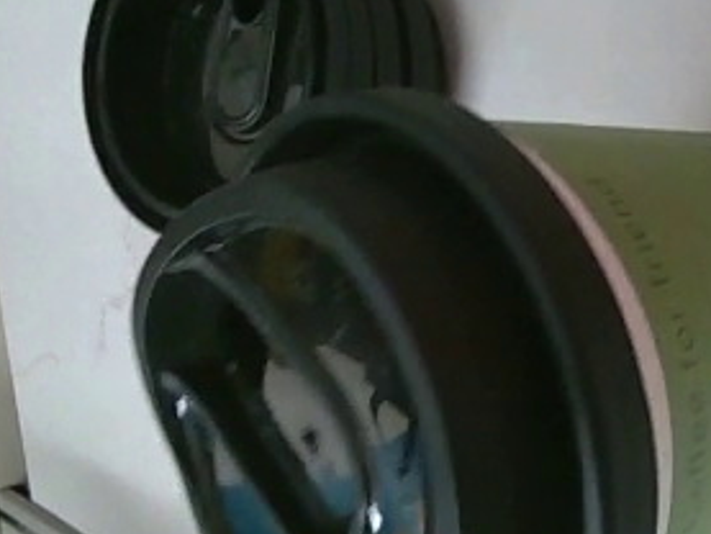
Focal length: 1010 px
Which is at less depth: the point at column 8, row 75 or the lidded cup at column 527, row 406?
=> lidded cup at column 527, row 406
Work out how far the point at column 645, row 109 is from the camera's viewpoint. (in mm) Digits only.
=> 224
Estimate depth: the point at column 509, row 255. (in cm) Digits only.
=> 11.0
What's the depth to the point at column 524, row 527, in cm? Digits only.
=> 10.8
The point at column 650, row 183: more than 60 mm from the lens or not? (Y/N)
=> Y
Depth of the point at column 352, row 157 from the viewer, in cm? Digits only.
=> 12.6
